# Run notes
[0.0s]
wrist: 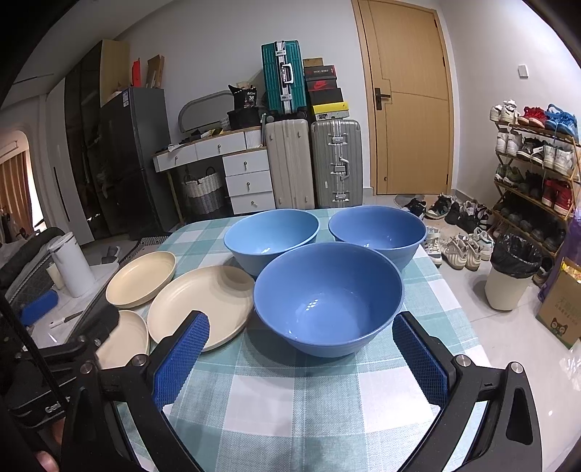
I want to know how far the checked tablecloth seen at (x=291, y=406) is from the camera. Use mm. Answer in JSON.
{"result_mm": 198}
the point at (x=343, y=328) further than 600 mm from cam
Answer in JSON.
{"result": false}
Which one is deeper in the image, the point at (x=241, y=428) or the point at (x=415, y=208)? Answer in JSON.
{"result": "point at (x=415, y=208)"}
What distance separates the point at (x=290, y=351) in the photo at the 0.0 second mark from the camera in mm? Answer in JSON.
{"result_mm": 264}
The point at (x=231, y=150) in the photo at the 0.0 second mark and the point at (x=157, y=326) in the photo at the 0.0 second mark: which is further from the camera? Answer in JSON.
{"result": "point at (x=231, y=150) in the photo at the 0.0 second mark"}
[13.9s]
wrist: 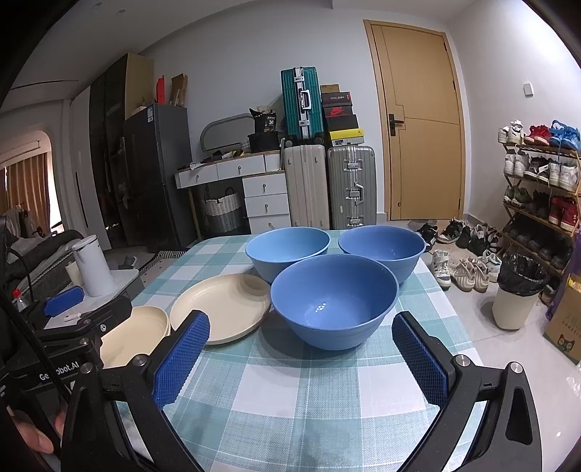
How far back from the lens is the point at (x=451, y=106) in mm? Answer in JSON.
{"result_mm": 1473}
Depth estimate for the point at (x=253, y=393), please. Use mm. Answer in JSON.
{"result_mm": 229}
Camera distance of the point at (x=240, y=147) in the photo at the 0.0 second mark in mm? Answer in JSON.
{"result_mm": 1407}
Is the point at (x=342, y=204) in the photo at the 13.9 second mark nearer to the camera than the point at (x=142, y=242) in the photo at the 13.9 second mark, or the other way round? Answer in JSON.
{"result": "point at (x=342, y=204) in the photo at the 13.9 second mark"}
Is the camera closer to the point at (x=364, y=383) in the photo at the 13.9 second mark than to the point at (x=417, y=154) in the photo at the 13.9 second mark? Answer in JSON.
{"result": true}
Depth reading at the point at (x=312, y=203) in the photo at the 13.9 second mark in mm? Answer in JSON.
{"result_mm": 1601}
